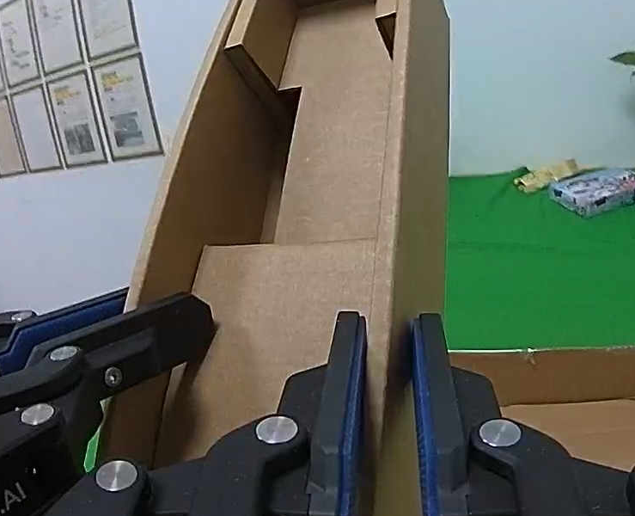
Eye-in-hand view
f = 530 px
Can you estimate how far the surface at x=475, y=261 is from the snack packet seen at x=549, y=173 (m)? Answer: 0.384 meters.
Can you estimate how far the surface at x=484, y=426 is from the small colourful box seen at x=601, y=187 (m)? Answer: 1.039 meters.
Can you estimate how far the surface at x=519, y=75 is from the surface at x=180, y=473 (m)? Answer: 1.176 meters.
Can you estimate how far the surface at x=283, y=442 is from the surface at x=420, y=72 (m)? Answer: 0.117 meters.
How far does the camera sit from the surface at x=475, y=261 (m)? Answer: 0.871 meters.
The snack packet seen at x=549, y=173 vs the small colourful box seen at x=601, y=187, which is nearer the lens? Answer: The small colourful box.
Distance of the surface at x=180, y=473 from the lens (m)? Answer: 0.073 meters.
